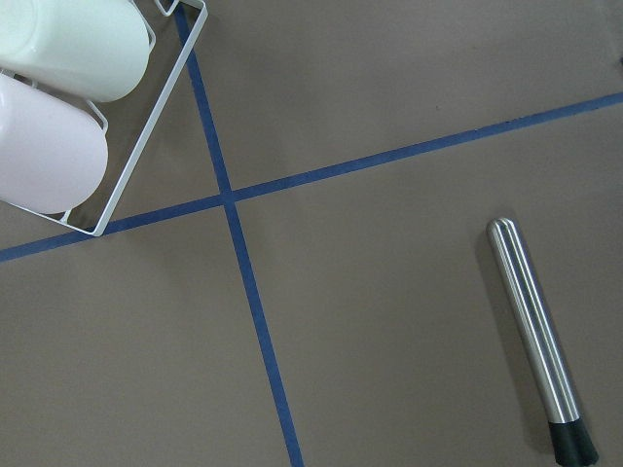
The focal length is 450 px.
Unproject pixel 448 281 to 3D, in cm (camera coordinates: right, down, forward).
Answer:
(12.0, 4.0, 39.8)

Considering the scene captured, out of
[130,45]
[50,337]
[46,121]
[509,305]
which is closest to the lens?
[46,121]

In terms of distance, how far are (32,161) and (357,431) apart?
1.010 ft

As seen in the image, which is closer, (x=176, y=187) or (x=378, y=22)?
(x=176, y=187)

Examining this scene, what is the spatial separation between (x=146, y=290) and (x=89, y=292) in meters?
0.05

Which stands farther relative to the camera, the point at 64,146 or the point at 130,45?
the point at 130,45

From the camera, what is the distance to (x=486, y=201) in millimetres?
409

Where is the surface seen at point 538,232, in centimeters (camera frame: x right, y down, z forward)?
(20.5, -0.4, 40.9)

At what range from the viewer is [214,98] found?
0.41m

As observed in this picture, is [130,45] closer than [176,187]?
Yes

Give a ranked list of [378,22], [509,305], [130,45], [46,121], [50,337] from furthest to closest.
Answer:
[378,22] > [509,305] > [50,337] > [130,45] > [46,121]

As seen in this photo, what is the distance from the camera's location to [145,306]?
379mm

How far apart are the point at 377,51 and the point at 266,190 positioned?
16.8cm

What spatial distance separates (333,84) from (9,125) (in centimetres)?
26.7

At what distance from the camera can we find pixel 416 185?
407 millimetres

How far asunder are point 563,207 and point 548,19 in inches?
7.30

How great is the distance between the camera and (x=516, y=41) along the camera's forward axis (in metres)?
0.43

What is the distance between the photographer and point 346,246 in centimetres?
39.6

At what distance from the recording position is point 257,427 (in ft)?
1.22

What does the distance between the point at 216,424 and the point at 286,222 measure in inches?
6.98

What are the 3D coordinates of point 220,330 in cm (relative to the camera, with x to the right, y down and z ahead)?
(-7.7, 7.9, 38.0)

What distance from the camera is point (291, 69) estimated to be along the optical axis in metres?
0.41

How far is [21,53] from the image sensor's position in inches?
9.55
